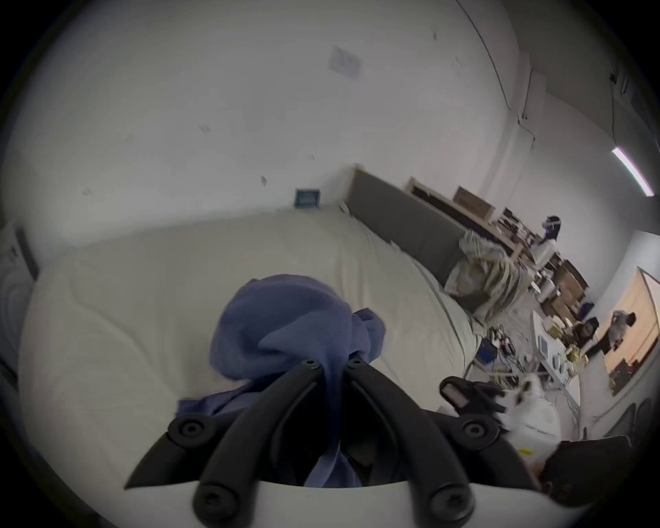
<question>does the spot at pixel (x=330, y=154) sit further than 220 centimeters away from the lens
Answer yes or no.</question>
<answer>no</answer>
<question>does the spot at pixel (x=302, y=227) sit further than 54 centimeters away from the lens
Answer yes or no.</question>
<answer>yes</answer>
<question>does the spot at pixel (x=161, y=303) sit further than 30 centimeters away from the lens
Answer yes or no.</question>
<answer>yes</answer>
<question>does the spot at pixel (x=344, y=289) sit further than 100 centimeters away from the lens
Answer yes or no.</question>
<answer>no</answer>
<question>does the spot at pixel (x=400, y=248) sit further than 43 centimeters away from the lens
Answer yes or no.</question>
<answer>yes</answer>
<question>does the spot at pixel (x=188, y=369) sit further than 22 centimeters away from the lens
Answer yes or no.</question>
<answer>yes</answer>
